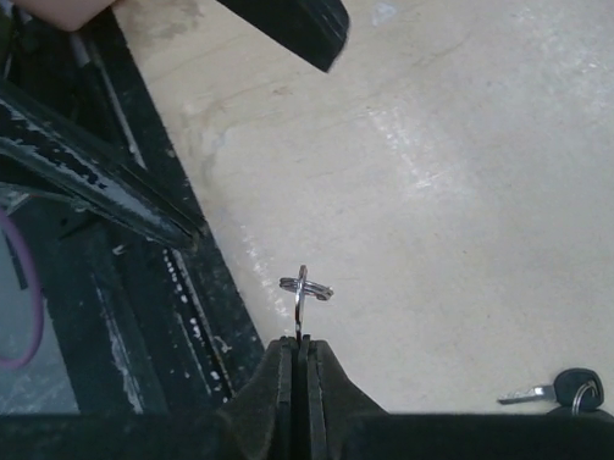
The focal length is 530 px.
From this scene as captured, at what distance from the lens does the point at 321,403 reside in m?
0.086

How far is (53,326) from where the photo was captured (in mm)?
403

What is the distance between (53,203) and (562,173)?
0.368 m

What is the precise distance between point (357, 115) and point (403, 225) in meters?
0.082

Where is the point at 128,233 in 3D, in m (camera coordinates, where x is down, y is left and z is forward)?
(0.003, 0.134, 0.398)

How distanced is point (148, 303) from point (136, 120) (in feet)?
0.478

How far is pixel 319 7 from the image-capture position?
11.1cm

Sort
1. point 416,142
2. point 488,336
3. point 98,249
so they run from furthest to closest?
point 98,249 > point 416,142 > point 488,336

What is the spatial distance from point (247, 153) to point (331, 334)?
0.466 feet

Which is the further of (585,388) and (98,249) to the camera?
(98,249)

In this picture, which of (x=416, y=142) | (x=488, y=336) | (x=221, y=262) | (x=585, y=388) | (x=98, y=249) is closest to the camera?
(x=585, y=388)

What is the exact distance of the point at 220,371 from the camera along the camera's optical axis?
1.175 ft

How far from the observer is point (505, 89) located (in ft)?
1.080

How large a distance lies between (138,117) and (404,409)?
0.960ft

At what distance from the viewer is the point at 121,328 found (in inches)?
15.13

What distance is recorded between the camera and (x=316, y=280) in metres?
0.348

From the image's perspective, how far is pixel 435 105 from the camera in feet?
1.122

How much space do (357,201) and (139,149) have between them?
18.1 cm

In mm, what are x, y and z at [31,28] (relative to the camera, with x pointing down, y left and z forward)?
(-169, 232, 444)

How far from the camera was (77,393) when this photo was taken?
0.384m

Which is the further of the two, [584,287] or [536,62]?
[536,62]

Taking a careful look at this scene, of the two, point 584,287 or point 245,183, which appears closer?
point 584,287

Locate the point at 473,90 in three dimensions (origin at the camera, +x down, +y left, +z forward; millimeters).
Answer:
(-88, -105, 336)
